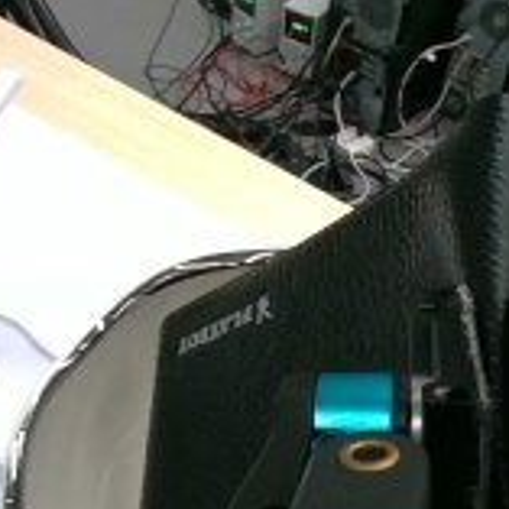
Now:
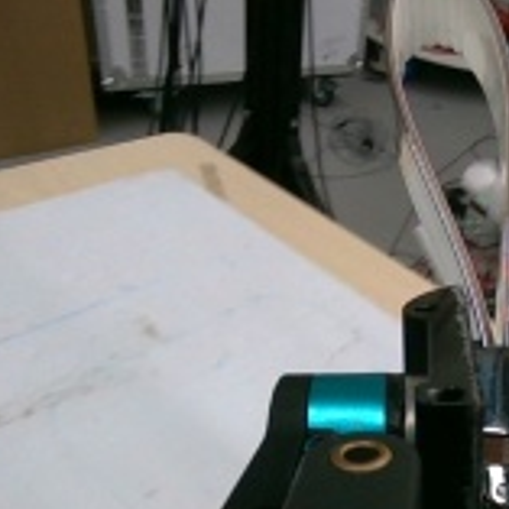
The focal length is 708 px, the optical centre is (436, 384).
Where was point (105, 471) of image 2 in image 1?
out of view
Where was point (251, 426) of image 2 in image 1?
out of view
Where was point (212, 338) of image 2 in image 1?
out of view
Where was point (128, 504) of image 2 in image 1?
out of view
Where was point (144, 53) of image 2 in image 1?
out of view
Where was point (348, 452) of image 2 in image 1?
on the gripper
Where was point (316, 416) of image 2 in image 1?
on the gripper
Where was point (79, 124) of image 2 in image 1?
out of view
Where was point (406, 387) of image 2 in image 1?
on the gripper
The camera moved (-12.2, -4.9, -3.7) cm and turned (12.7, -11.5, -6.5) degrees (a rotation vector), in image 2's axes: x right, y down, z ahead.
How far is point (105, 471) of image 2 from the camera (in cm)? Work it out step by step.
Match in image 1: out of view, so can't triangulate
Depth by eye ≈ 33.5 cm
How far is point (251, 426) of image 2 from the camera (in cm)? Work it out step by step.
Match in image 1: out of view, so can't triangulate
Depth by eye ≈ 37.3 cm
